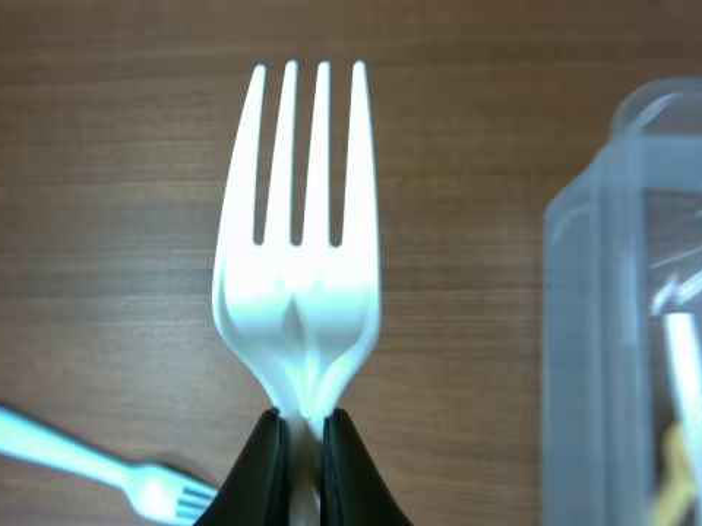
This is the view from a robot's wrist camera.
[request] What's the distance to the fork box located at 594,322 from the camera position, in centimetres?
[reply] 20.0
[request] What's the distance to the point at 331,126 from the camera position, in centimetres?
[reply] 28.8
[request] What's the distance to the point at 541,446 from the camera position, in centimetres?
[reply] 25.6
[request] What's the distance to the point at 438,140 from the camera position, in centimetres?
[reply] 28.8
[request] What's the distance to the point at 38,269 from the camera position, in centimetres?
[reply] 27.6
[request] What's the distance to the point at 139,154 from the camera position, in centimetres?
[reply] 29.0
